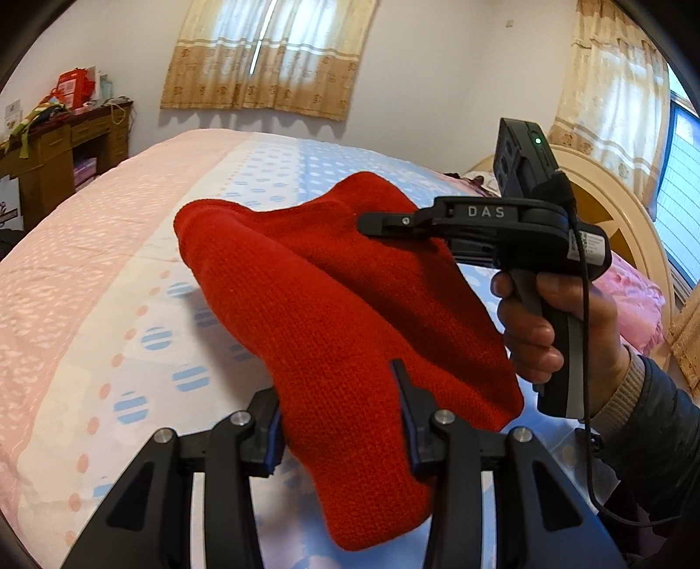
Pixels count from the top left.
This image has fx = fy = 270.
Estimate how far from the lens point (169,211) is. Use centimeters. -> 34.2cm
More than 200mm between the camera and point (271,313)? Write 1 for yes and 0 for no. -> 0
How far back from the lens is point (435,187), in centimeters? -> 89.0cm
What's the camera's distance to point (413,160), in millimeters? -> 2036mm
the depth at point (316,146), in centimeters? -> 100.4cm
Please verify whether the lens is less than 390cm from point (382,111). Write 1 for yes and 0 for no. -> 1
